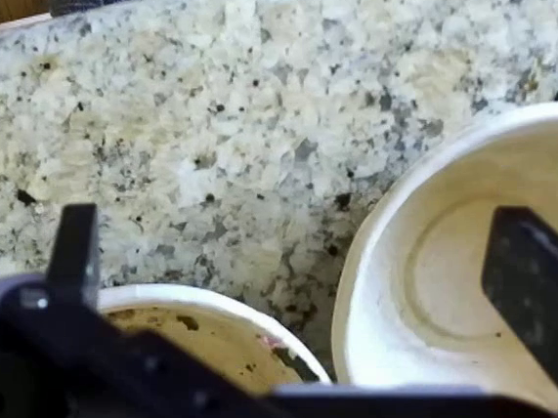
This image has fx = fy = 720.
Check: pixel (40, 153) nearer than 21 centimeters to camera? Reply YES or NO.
NO
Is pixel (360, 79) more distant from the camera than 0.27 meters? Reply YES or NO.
YES
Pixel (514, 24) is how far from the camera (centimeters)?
Maybe 40.0 centimeters.
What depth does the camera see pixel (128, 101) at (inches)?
I'd say 14.0 inches.
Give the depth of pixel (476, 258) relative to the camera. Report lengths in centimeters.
About 43.1 centimeters.
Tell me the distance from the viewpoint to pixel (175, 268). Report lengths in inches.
About 15.3 inches from the camera.
